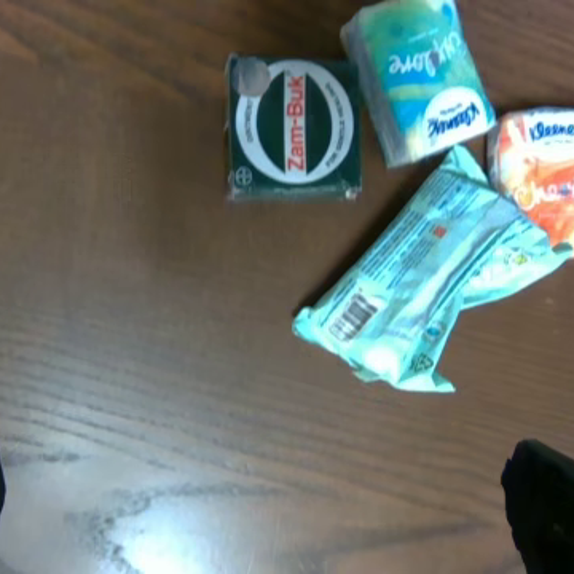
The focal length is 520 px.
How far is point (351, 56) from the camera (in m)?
0.251
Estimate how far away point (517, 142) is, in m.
0.256
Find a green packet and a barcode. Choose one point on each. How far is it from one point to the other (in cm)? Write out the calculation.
Green packet: pixel (461, 252), depth: about 24.1 cm
Barcode: pixel (362, 310), depth: about 24.4 cm
Gap in the image plane: about 5.3 cm
Depth gap = 24.4 - 24.1 = 0.3 cm
Straight-line distance = sqrt(gap in the image plane^2 + depth gap^2) = sqrt(5.3^2 + 0.3^2) = 5.3 cm
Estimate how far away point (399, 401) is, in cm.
27.6
